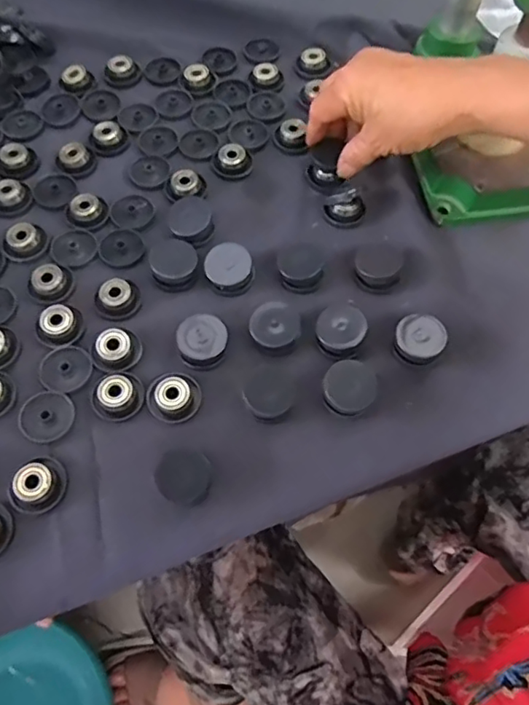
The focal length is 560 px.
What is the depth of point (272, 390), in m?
0.349
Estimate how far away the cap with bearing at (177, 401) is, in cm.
35.9
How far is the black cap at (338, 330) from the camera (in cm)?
37.7
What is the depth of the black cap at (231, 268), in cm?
39.3
